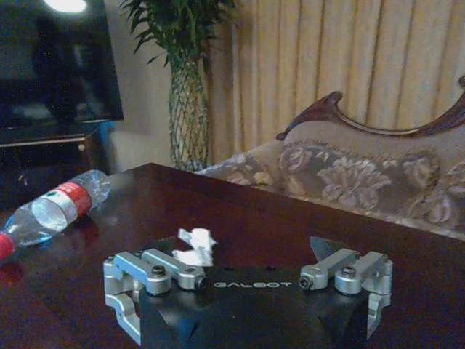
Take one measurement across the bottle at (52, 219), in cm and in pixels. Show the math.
True size: about 6.3 cm
Endpoints: (40, 196), (60, 232)
Apparent size = sqrt((60 - 40)^2 + (232 - 196)^2) = 41 px
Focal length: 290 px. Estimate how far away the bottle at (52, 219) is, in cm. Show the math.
Depth = focal length * true size / apparent size = 290 * 6.3 / 41 = 44.6 cm
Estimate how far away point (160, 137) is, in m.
2.91
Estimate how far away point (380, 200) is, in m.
1.25
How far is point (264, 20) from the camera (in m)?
2.17
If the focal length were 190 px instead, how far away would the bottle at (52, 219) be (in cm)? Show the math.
Depth = focal length * true size / apparent size = 190 * 6.3 / 41 = 29.2 cm
